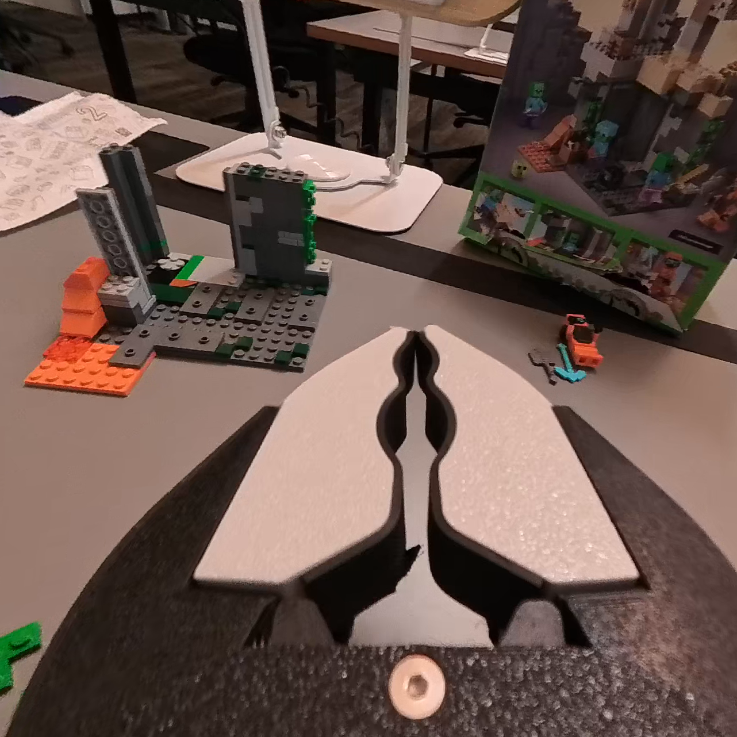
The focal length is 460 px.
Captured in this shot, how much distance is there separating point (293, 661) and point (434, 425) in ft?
0.193

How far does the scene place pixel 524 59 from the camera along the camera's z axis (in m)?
0.303

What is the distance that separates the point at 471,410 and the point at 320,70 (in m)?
2.076

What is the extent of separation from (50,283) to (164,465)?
172mm

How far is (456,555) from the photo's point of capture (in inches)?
2.72

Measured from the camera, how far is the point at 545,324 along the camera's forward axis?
12.38 inches

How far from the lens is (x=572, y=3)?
0.890ft

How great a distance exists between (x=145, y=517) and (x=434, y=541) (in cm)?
4.6

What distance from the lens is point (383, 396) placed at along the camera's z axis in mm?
99

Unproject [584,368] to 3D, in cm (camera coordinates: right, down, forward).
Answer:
(14.0, 0.0, 28.1)

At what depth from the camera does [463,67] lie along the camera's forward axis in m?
1.315

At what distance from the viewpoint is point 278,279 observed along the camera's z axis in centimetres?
32.1

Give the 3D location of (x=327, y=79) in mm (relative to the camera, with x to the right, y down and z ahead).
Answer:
(-140, -1134, 1828)

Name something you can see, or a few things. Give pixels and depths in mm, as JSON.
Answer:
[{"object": "build", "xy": [200, 282], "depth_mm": 312}]

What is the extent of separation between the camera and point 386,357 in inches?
4.40
